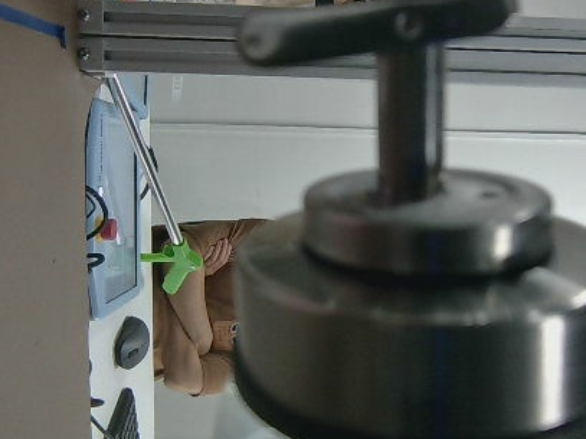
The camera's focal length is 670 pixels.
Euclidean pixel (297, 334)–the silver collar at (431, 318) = 4 cm.
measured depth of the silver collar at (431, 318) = 19 cm.
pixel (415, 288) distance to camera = 20 cm.
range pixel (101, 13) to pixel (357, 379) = 48 cm.
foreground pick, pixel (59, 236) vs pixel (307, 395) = Pixel (307, 395).
